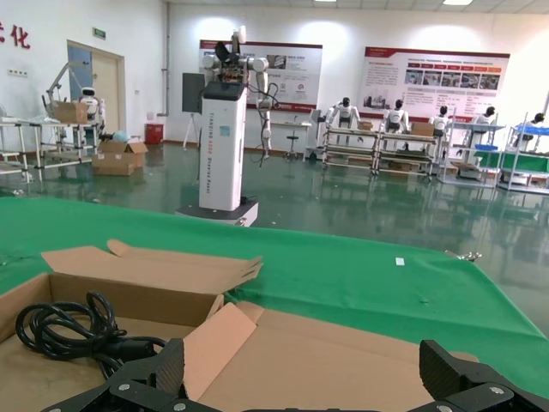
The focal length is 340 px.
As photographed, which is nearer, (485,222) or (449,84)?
(485,222)

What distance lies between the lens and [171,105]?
270.30 inches

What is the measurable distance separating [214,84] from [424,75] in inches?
186.70

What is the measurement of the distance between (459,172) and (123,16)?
21.047 ft

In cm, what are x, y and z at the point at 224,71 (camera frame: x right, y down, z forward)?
(-38.5, -100.9, 248.0)

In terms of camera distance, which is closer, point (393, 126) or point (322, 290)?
point (322, 290)

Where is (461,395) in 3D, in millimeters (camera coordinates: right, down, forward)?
(58, 58, 104)

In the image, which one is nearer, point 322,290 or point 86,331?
point 86,331

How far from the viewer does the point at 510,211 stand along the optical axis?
417.3cm

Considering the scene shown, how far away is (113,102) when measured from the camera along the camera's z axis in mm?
5988

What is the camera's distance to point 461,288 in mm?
599

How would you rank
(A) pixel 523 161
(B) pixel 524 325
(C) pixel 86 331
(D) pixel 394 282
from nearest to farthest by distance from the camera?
(C) pixel 86 331, (B) pixel 524 325, (D) pixel 394 282, (A) pixel 523 161

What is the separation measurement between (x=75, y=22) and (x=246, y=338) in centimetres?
633.1

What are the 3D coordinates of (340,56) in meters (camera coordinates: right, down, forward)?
(1.176, -2.761, 6.086)

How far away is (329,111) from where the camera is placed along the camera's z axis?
6116 millimetres

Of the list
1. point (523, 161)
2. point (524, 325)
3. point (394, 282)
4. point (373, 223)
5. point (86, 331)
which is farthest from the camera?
point (523, 161)

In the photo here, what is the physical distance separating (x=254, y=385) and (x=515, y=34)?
719.3 cm

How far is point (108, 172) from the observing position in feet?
15.352

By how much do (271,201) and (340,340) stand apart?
11.400ft

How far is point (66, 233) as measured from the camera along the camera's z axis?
0.726m

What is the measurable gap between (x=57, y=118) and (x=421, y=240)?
193.19 inches

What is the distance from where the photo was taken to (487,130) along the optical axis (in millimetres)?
5409

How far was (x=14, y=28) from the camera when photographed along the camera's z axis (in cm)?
438.2
